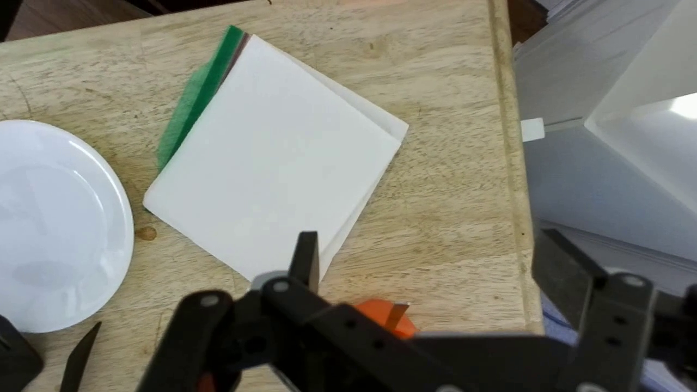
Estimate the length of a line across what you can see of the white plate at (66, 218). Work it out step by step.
True size ~ 15.6 cm
Edge pixels: (66, 132), (66, 326)
Size in the image = 326 - 132 = 194 px
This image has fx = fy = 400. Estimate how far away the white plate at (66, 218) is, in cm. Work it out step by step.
Depth = focal length * true size / size in the image = 400 * 15.6 / 194 = 32.2 cm
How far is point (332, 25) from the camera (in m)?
0.317
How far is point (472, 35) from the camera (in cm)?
31.6
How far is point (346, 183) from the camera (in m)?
0.320
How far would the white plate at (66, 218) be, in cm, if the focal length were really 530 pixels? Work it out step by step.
Depth = focal length * true size / size in the image = 530 * 15.6 / 194 = 42.6 cm
